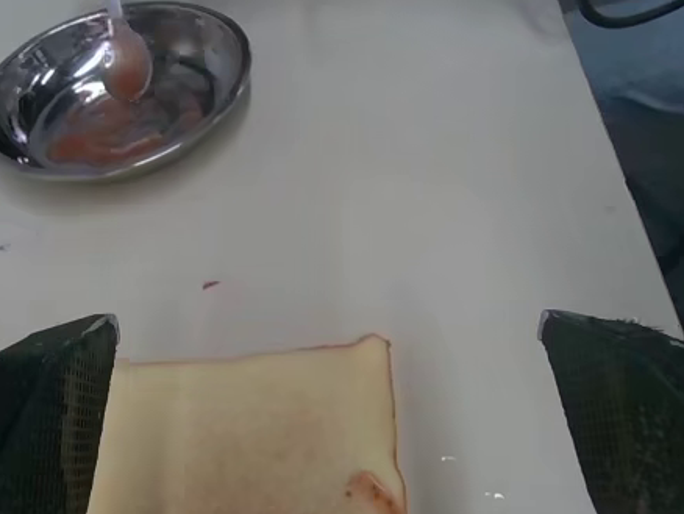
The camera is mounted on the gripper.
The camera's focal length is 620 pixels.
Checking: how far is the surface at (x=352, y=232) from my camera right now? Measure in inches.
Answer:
About 9.9 in.
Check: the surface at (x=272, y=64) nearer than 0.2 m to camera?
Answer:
No.
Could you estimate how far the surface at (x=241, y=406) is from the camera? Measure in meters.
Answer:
About 0.192 m.
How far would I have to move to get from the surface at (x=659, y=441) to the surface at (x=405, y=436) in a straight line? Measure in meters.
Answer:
About 0.126 m.
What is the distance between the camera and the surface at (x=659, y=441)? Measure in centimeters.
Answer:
About 7.5 cm.
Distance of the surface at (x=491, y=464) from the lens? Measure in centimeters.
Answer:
About 18.7 cm.
